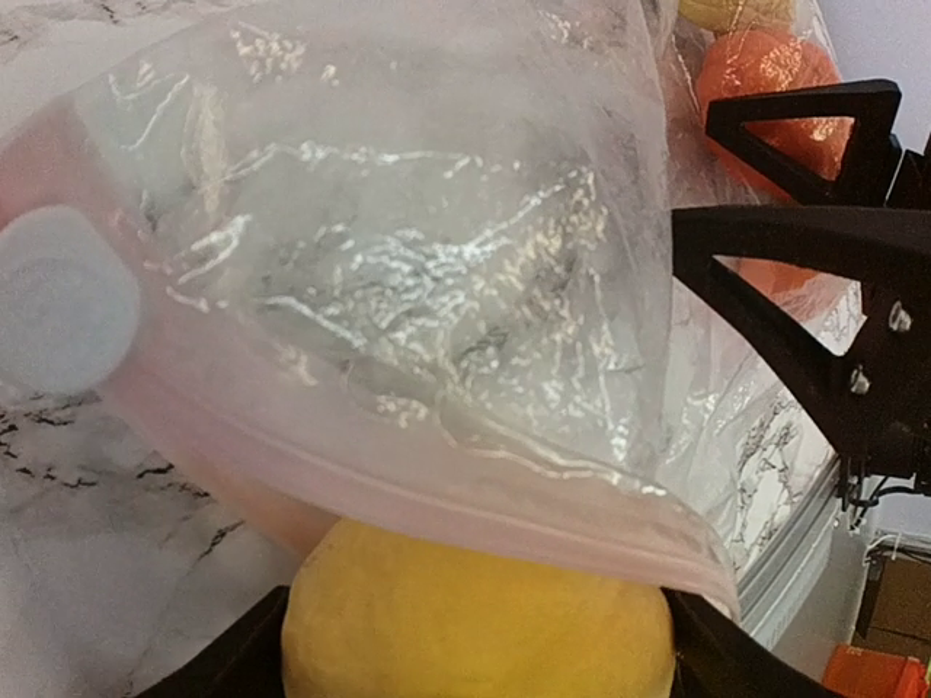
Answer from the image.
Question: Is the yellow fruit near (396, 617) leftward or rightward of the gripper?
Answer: left

